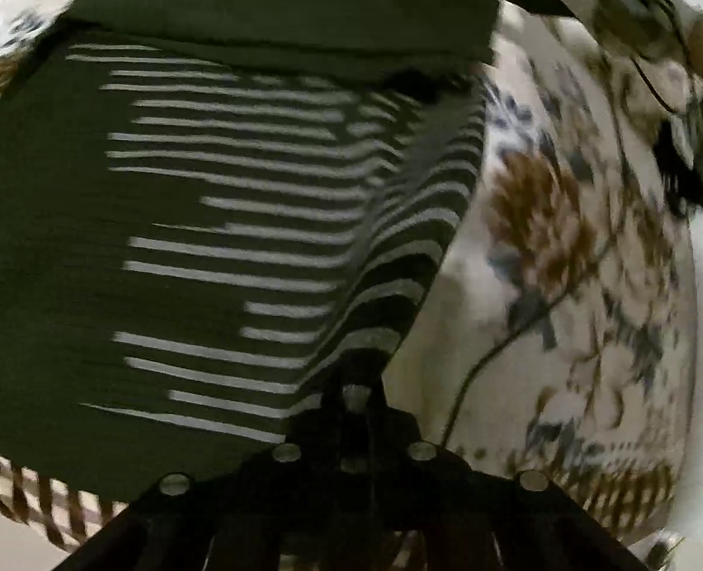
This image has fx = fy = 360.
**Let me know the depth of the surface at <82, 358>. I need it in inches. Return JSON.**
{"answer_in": 7}

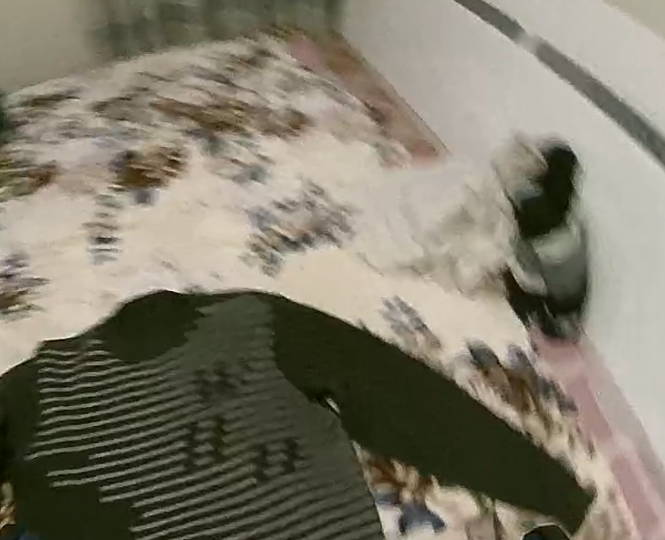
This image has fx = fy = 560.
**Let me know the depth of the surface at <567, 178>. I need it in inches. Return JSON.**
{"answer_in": 33}

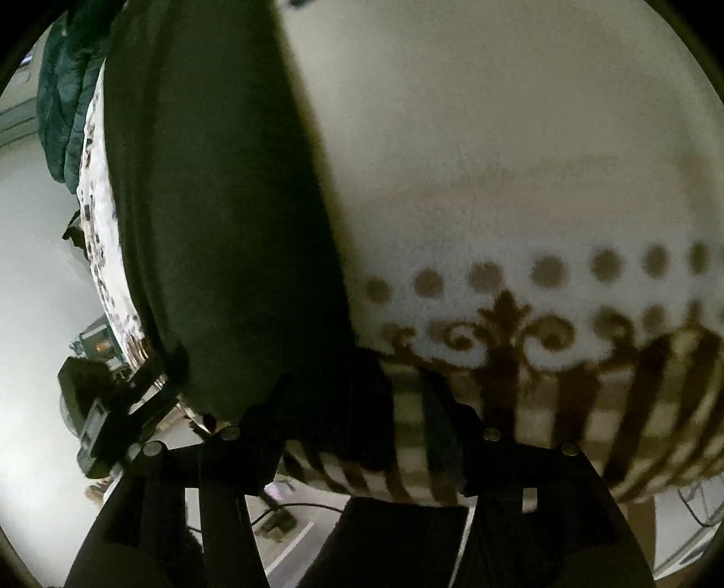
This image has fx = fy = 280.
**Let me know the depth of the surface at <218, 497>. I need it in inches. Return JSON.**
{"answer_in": 2}

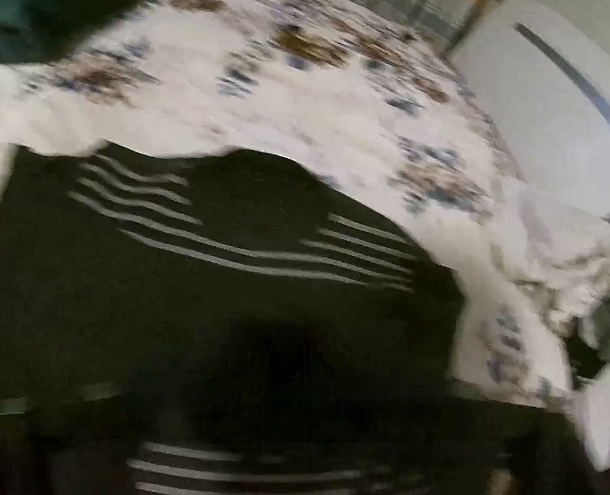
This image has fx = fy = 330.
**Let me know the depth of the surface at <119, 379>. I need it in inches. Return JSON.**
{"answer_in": 9}

